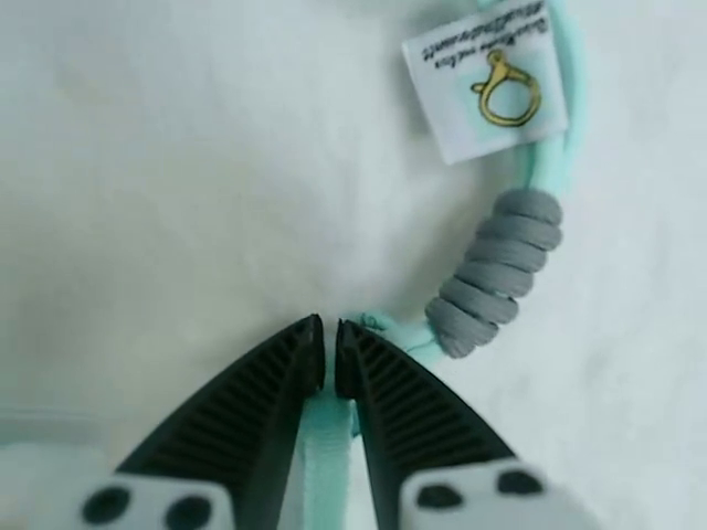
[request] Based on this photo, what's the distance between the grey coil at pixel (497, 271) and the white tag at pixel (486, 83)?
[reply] around 4.4 cm
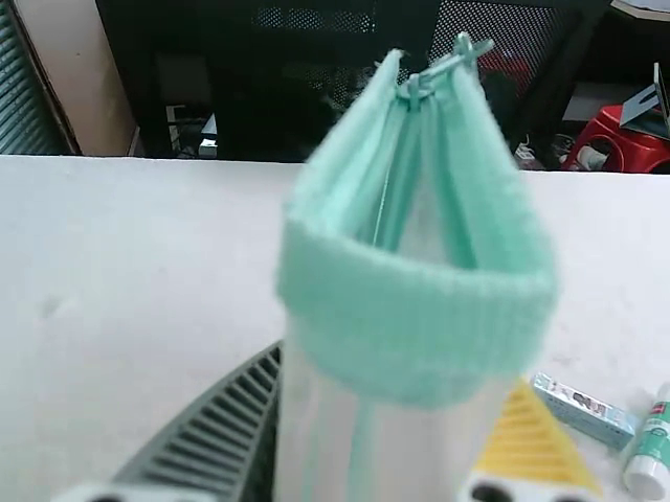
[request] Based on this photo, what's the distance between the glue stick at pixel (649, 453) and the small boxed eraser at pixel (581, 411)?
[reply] around 3.7 cm
